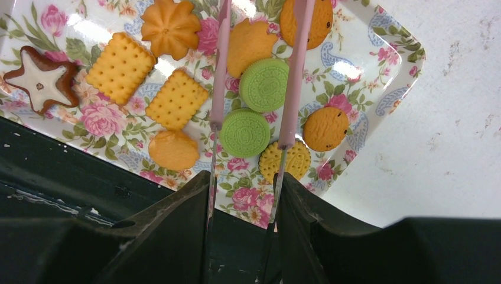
To bring the floral tray seen at (x=362, y=67) to the green round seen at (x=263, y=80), is the motion to the right or to the left in the image?
(A) left (B) right
(A) left
Would the round cookie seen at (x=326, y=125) need to be nudged right or left to be horizontally centred in the image?
(A) left (B) right
(A) left
Is the round cookie down or up from the green round as it appears in the image?
(A) up (B) down
(B) down
would the gripper's fingertips end up beyond the green round after going 0.051 metres forward?
(A) Yes (B) No
(B) No
